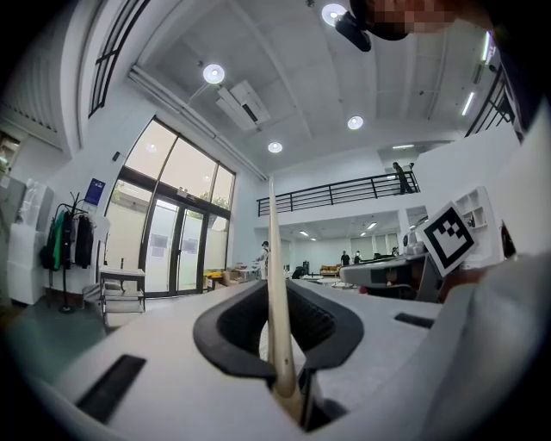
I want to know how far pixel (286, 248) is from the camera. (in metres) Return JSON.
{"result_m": 7.69}

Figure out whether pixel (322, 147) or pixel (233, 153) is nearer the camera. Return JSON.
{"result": "pixel (233, 153)"}

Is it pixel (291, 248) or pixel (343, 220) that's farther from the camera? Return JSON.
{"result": "pixel (291, 248)"}

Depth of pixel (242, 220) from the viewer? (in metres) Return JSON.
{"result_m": 4.54}

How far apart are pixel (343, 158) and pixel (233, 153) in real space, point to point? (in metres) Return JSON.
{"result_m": 4.13}

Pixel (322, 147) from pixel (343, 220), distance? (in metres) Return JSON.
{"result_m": 3.10}

